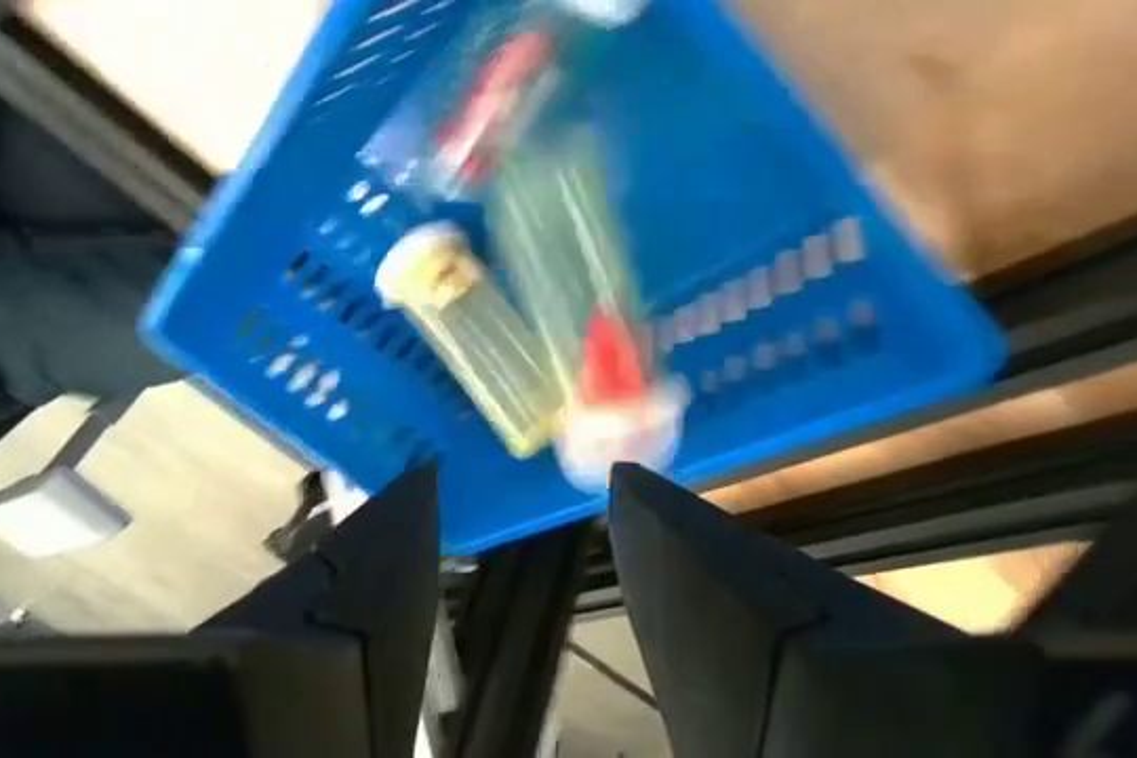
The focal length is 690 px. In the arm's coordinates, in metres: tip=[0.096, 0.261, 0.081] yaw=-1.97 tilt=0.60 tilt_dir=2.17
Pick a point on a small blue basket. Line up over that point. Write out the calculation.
Small blue basket: at (809, 234)
Spot straight below the gripper: (643, 192)
Offset right in the picture ≈ 0.038 m
Offset up in the picture ≈ -0.001 m
Picture right, in the arm's axes = (cos(yaw), sin(yaw)) = (cos(-1.97), sin(-1.97)) = (-0.389, -0.921)
Picture up, in the arm's axes = (-sin(yaw), cos(yaw)) = (0.921, -0.389)
Move = offset right × picture right + offset up × picture up = 0.038 × (-0.389, -0.921) + (-0.001) × (0.921, -0.389) = (-0.016, -0.035) m
Target = tip + move = (0.096, 0.261) + (-0.016, -0.035) = (0.080, 0.226) m
Distance to move = √((-0.016)² + (-0.035)²) = 0.038 m
Lined up to begin with (within 0.02 m)? 0.038 ≥ 0.02, so no
